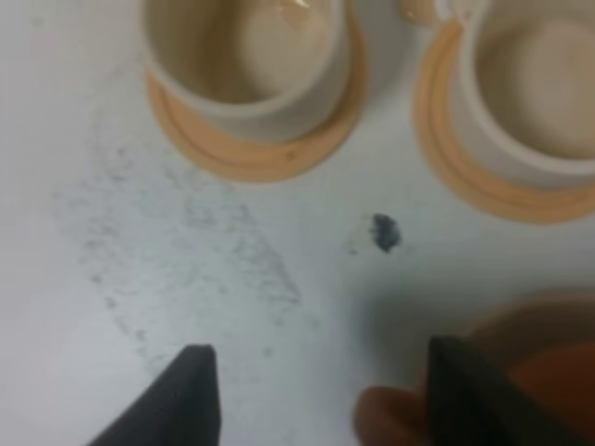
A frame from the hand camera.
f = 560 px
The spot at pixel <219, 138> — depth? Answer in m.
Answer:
0.186 m
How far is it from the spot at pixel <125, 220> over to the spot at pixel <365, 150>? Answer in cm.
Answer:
8.4 cm
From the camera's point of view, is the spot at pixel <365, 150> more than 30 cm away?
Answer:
No
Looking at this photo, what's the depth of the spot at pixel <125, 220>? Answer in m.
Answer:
0.193 m
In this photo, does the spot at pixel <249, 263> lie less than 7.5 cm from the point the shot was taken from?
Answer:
No
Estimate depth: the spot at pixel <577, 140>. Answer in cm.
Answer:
16.8 cm
